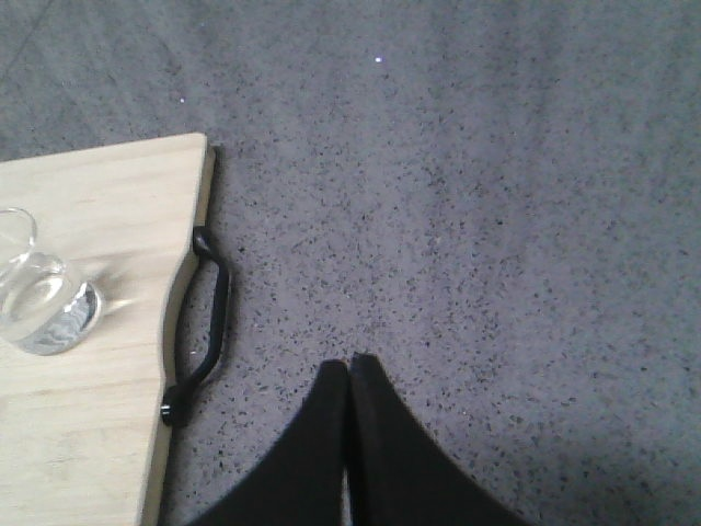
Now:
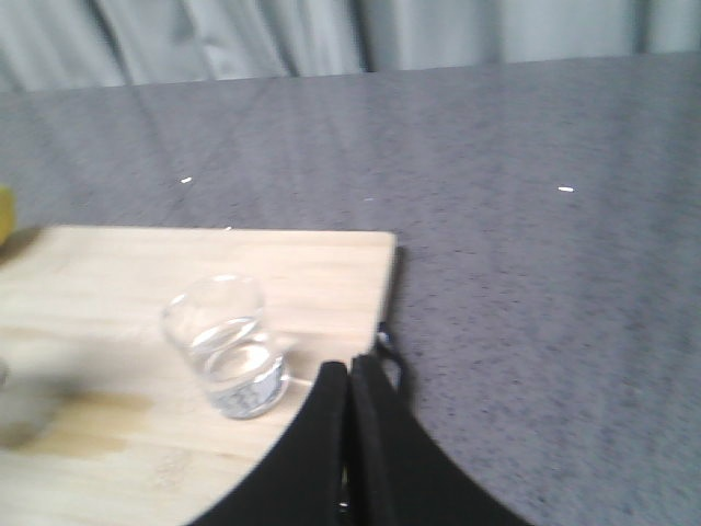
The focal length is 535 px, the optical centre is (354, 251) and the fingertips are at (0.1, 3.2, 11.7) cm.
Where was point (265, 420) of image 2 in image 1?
[81, 349]
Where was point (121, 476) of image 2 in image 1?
out of view
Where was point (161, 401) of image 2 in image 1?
out of view
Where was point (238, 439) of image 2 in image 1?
[53, 374]
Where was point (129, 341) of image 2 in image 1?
out of view
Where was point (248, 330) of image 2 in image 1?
[40, 264]
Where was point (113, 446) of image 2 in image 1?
out of view
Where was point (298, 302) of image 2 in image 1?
[107, 224]
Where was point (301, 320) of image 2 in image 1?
[111, 241]
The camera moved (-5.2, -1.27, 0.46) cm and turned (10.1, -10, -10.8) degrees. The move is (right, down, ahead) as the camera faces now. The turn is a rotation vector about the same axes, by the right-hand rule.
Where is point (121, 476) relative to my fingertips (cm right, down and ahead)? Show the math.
Same point in image 1: out of view, so can't triangulate
Depth ≈ 25.7 cm
Right of the camera = (x − centre x) × depth ÷ focal length = (121 − 354) × 25.7 ÷ 535 = -11.2 cm
Down from the camera = (y − centre y) × depth ÷ focal length = (476 − 251) × 25.7 ÷ 535 = 10.8 cm
From the fingertips = (right, down, depth) − fingertips = (-11.2, 10.8, 25.7) − (0.1, 3.2, 11.7) = (-11.3, 7.6, 14.0) cm
Between the fingers? no
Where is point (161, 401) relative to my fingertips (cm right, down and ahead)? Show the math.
Same point in image 1: out of view, so can't triangulate
Depth ≈ 28.8 cm
Right of the camera = (x − centre x) × depth ÷ focal length = (161 − 354) × 28.8 ÷ 535 = -10.4 cm
Down from the camera = (y − centre y) × depth ÷ focal length = (401 − 251) × 28.8 ÷ 535 = 8.1 cm
From the fingertips = (right, down, depth) − fingertips = (-10.4, 8.1, 28.8) − (0.1, 3.2, 11.7) = (-10.5, 4.9, 17.1) cm
Between the fingers? no
